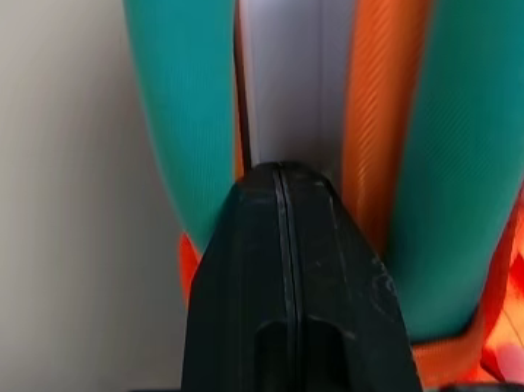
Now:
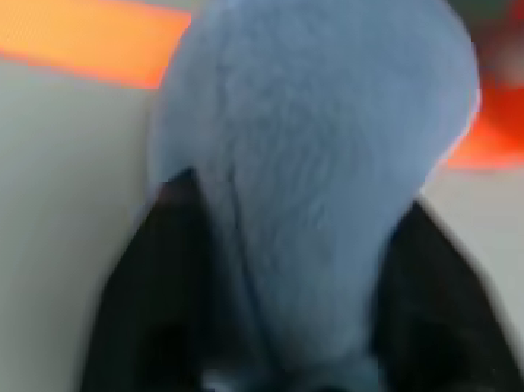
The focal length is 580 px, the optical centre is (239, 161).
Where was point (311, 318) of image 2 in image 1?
out of view
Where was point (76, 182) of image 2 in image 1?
out of view
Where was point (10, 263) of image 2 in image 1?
out of view
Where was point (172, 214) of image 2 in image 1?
on the gripper
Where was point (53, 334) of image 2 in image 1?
out of view
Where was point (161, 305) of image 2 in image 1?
on the gripper
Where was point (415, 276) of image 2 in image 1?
on the gripper
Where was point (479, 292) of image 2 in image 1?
on the gripper
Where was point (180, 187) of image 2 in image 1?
on the gripper
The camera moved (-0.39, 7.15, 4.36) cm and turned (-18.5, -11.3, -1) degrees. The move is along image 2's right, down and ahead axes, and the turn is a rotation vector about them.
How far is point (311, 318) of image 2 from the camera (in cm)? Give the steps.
Match in image 1: out of view, so can't triangulate
Depth by eye: about 9.5 cm
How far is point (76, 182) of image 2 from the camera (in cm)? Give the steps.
Match in image 1: out of view, so can't triangulate
Depth by eye: about 14.5 cm
